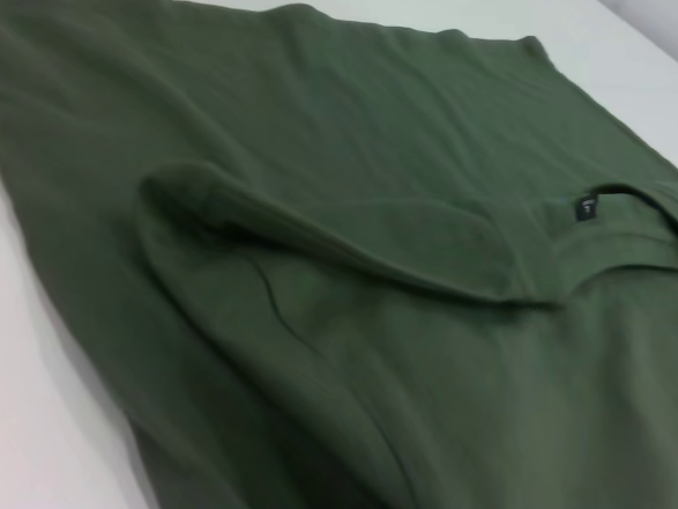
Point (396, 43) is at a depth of 21.7 inches.
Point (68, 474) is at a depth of 7.9 inches.
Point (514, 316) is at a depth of 13.5 inches.
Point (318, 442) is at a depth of 9.4 inches.
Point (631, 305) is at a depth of 15.5 inches.
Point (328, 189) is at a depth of 14.4 inches.
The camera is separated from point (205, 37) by 17.2 inches.
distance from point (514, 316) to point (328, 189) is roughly 4.4 inches
